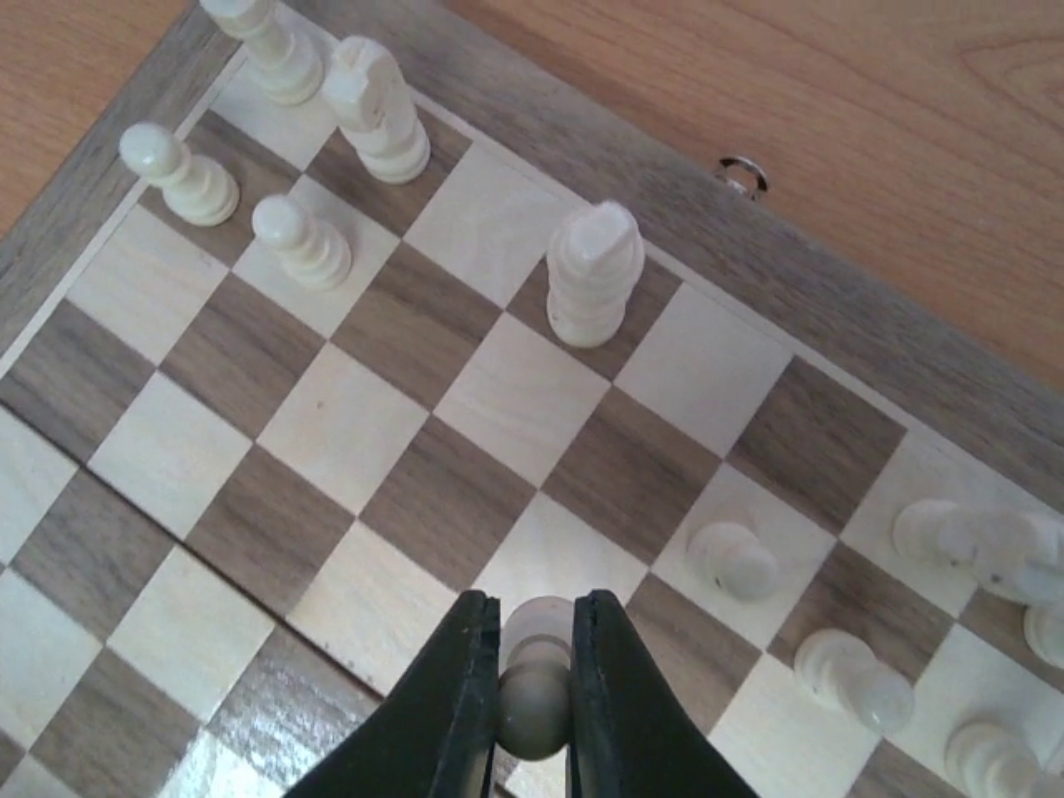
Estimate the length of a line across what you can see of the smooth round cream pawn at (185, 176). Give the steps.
True size ~ 2.8 cm
Opposite edges: (133, 124), (227, 218)
Apparent size = sqrt((227 - 133)**2 + (218 - 124)**2) = 133 px
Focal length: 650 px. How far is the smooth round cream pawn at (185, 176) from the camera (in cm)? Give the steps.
Distance = focal length * true size / apparent size = 650 * 2.8 / 133 = 13.7 cm
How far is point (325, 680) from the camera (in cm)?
14.7
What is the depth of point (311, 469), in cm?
15.2
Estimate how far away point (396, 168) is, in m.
0.151
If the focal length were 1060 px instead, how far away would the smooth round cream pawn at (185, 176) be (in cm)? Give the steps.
Distance = focal length * true size / apparent size = 1060 * 2.8 / 133 = 22.3 cm
